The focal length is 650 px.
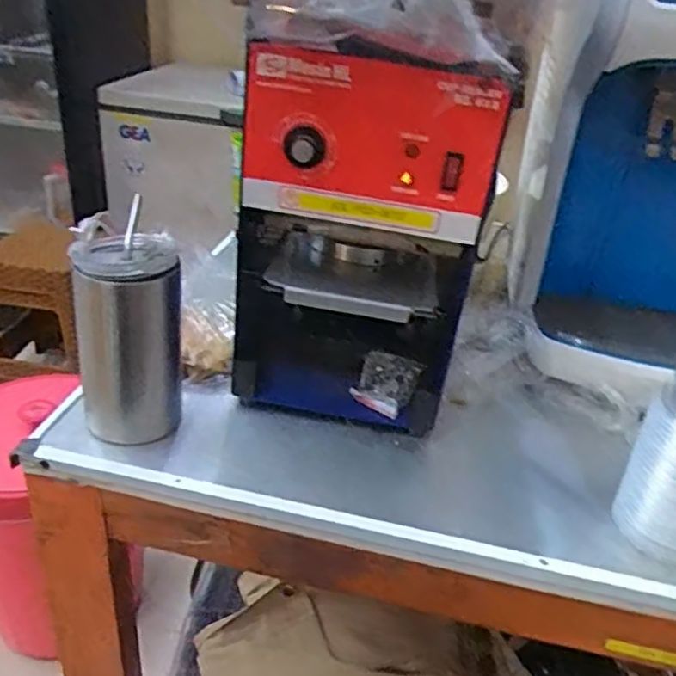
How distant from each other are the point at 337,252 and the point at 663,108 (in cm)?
32.1

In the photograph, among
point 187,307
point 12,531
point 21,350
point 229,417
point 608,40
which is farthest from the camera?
point 21,350

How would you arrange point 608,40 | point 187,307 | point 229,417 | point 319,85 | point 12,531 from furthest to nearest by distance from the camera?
1. point 12,531
2. point 187,307
3. point 229,417
4. point 608,40
5. point 319,85

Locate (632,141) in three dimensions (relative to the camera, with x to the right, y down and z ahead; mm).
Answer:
(275, -183, 611)

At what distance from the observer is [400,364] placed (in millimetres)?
651

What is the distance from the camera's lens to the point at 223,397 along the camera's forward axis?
667 millimetres

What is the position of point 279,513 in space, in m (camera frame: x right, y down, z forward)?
(-0.049, 0.148, 0.554)

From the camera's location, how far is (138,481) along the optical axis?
0.571 m

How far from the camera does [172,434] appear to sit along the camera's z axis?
0.601 meters

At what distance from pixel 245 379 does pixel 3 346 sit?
2.038m

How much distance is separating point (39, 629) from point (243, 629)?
74.9cm

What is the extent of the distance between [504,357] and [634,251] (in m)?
0.179

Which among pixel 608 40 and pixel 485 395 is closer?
pixel 608 40

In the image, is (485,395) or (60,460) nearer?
(60,460)

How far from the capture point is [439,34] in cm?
42.9

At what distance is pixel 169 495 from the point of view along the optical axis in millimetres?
566

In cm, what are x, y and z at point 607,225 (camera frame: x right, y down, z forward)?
(27.9, -11.6, 67.8)

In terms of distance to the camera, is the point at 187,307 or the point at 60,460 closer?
the point at 60,460

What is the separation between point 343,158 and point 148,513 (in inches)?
13.89

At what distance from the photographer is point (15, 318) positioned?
2.247m

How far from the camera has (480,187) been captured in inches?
20.04

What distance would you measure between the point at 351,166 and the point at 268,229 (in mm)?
128

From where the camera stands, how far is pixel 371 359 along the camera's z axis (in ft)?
2.134
